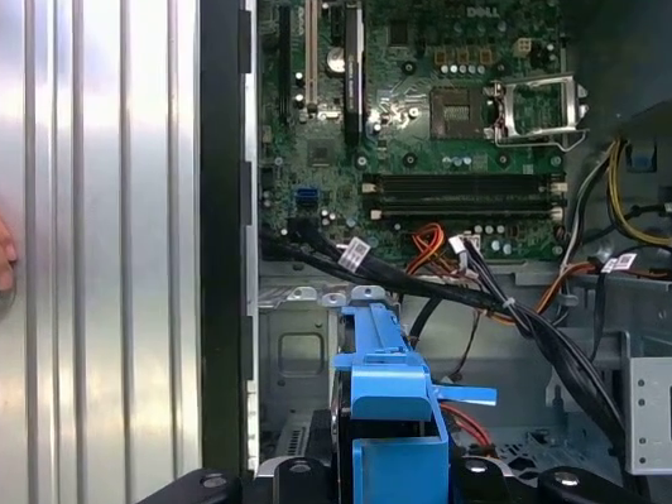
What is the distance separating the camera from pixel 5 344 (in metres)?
0.420

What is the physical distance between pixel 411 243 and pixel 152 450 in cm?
27.4

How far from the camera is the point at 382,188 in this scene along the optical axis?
388 mm

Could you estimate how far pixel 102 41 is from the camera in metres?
0.417

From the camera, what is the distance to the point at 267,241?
37.9cm

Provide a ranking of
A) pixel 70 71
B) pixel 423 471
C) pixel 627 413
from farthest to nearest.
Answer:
pixel 70 71, pixel 627 413, pixel 423 471

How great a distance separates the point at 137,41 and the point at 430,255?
11.92 inches

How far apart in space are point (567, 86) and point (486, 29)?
0.262ft

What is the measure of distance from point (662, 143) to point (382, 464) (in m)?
0.416

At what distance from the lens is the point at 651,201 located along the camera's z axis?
40.8cm

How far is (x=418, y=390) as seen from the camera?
11.9 centimetres

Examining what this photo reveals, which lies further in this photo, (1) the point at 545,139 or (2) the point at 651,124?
(1) the point at 545,139

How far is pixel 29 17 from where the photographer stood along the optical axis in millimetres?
419

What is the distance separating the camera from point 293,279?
410mm

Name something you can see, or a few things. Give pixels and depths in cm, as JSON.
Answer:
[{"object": "carrier", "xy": [389, 399], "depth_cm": 11.8}]

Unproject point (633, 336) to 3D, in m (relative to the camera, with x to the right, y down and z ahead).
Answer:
(0.186, 0.053, 0.308)

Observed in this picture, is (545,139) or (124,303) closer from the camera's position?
(545,139)

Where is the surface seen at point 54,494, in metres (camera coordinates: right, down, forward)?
(-0.233, 0.201, 0.421)
